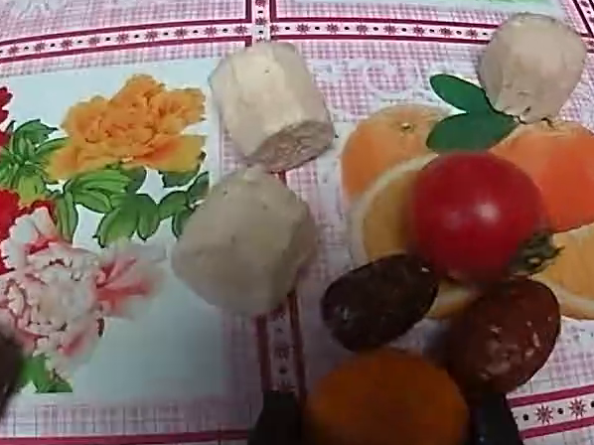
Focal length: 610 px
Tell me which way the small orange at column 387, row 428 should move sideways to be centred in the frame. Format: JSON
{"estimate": "left"}
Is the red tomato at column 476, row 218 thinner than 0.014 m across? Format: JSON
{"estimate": false}
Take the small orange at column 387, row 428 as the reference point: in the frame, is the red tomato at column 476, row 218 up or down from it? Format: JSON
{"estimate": "up"}
